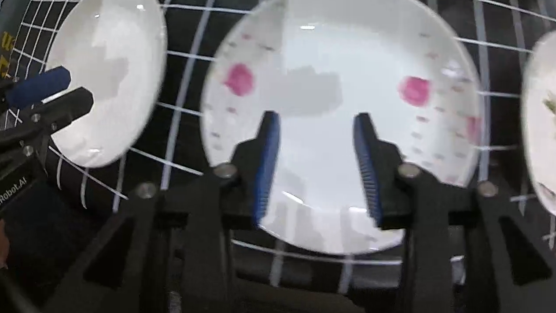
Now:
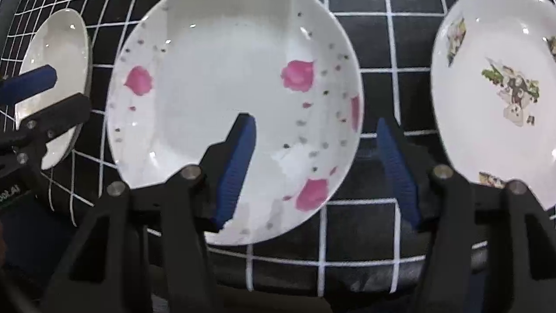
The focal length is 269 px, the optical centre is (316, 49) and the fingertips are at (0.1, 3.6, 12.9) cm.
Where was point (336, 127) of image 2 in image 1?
[452, 141]
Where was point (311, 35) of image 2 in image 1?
[435, 56]
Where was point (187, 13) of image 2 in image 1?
[306, 13]
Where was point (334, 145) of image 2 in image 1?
[449, 157]
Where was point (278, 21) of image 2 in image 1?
[400, 38]
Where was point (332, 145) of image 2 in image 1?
[447, 156]
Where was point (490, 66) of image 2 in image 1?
[548, 97]
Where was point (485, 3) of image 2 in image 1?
[555, 47]
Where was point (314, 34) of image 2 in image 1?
[438, 56]
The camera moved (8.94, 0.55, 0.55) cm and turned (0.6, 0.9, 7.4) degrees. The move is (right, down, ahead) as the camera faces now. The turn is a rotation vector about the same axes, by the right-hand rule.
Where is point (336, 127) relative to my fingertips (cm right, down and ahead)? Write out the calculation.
In image 1: (452, 141)
Lens distortion: too large to triangulate
Estimated depth ≈ 16.2 cm
Right of the camera = (x - centre x) × depth / focal length = (336 - 316) × 16.2 / 269 = 1.2 cm
Down from the camera = (y - centre y) × depth / focal length = (127 - 49) × 16.2 / 269 = 4.7 cm
Offset = (right, down, depth) - fingertips = (1.2, 4.7, 16.2) - (0.1, 3.6, 12.9) = (1.1, 1.1, 3.3) cm
Between the fingers? no
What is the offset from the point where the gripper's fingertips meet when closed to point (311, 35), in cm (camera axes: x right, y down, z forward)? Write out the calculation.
In image 1: (435, 56)
Lens distortion: small
With the camera's turn undone = (435, 56) rotated by (-0.6, -0.9, -7.4) degrees = (430, 44)
Parallax in x = 430 - 311 = 119 px
Pixels from centre = 430 - 316 = 114 px
Depth = (focal length × move right - pixels from centre × move ahead) / parallax = (269 × 8.94 - 114 × 0.55) / 119 = (2404.86 - 62.7) / 119 = 2342.16 / 119 = 19.7 cm
Right of the camera = (x - centre x) × depth / focal length = (311 - 316) × 19.7 / 269 = -0.4 cm
Down from the camera = (y - centre y) × depth / focal length = (35 - 49) × 19.7 / 269 = -1.0 cm
Offset = (right, down, depth) - fingertips = (-0.4, -1.0, 19.7) - (0.1, 3.6, 12.9) = (-0.5, -4.6, 6.8) cm
Between the fingers? no
